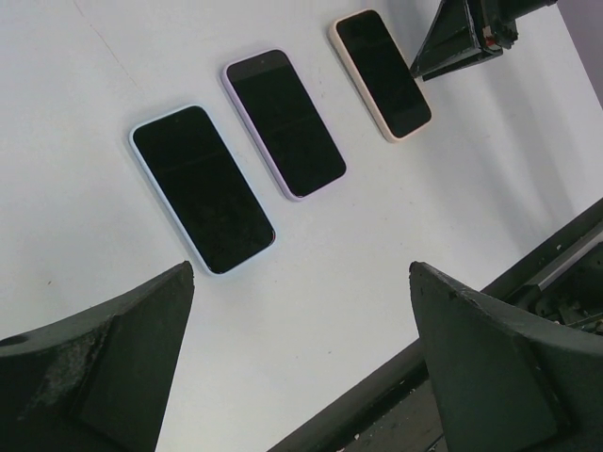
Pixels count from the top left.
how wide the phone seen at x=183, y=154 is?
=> 72 mm
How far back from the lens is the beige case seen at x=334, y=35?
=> 402 mm
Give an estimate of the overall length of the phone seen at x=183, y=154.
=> 147 mm
